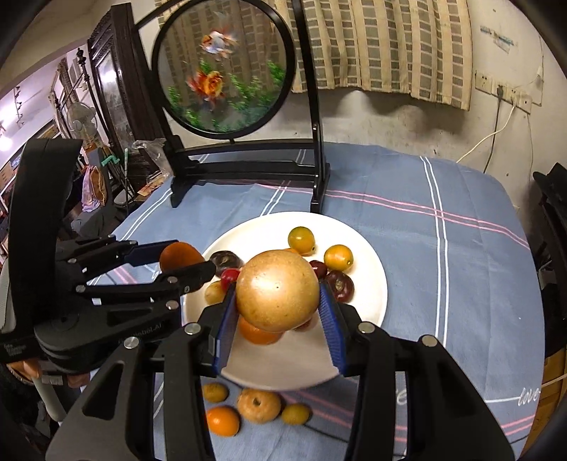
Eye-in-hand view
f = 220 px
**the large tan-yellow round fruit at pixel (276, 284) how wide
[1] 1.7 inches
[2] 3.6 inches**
[1]

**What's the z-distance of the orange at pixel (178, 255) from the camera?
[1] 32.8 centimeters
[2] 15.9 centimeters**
[2]

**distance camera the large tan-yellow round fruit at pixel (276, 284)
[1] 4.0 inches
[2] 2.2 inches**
[1]

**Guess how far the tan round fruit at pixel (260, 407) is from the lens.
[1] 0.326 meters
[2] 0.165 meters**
[2]

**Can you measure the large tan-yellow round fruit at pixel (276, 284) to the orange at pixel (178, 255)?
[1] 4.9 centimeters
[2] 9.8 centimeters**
[2]

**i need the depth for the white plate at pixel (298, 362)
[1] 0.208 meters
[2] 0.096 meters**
[1]

